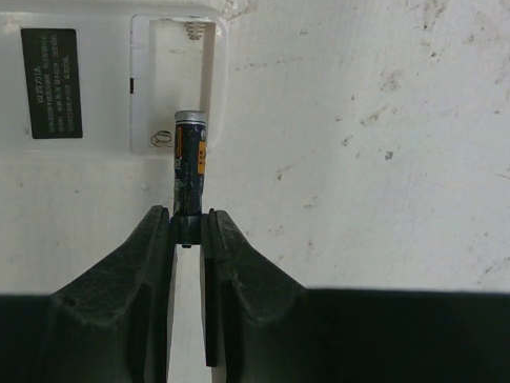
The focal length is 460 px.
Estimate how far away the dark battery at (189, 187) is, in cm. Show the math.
Real span ≈ 4.1 cm
Endpoints: (188, 244), (191, 111)
Span in the image = √((191 − 188)² + (244 − 111)²) = 133 px
Depth = focal length × real span / span in the image = 460 × 4.1 / 133 = 14.2 cm
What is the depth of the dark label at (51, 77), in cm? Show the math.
Real span ≈ 3.6 cm
Endpoints: (48, 30), (55, 138)
Span in the image = √((55 − 48)² + (138 − 30)²) = 108 px
Depth = focal length × real span / span in the image = 460 × 3.6 / 108 = 15.3 cm
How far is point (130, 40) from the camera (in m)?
0.151
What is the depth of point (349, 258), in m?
0.219
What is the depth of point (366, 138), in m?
0.195
